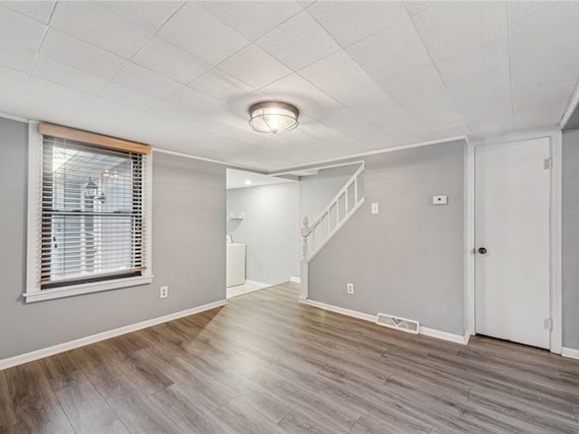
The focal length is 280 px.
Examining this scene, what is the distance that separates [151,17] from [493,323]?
3956mm

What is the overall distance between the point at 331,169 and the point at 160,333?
3848 millimetres

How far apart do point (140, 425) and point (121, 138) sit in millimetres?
2719

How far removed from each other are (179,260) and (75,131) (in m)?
1.82

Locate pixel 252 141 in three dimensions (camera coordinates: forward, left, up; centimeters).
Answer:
(312, 41, 85)

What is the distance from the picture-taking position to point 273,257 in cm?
617

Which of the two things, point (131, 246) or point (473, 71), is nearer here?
point (473, 71)

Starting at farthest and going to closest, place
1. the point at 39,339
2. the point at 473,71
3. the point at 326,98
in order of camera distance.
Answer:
the point at 39,339 > the point at 326,98 > the point at 473,71

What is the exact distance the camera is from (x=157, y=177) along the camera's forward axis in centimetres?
345

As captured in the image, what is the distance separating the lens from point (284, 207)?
6.07 m

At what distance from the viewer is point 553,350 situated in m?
2.68

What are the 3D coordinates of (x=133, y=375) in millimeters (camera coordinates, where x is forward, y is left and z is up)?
(2312, 1299, -1324)

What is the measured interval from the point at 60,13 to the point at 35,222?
6.97 ft

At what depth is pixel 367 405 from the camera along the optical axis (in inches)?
76.5

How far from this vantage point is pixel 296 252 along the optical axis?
5.79 metres

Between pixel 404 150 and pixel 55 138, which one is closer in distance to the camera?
pixel 55 138

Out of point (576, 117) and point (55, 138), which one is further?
point (55, 138)

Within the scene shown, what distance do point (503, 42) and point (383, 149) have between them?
2.07 meters

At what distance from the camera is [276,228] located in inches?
243

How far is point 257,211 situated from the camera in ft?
21.5

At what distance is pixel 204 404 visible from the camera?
1.96m

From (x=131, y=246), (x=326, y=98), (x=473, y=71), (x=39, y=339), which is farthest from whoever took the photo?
(x=131, y=246)

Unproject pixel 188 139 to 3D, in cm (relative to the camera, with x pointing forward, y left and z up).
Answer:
(306, 111, 86)
